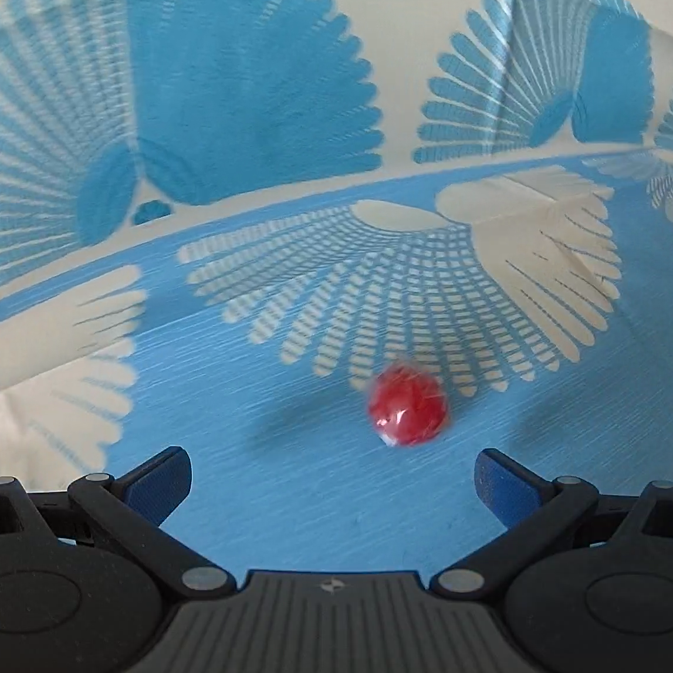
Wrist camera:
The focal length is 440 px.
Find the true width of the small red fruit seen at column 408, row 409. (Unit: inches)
1.1 in

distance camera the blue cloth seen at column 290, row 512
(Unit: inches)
6.2 in

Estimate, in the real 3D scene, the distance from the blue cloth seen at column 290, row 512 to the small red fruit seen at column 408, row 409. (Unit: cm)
5.9 cm

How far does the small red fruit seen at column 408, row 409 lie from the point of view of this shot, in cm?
15.5 cm

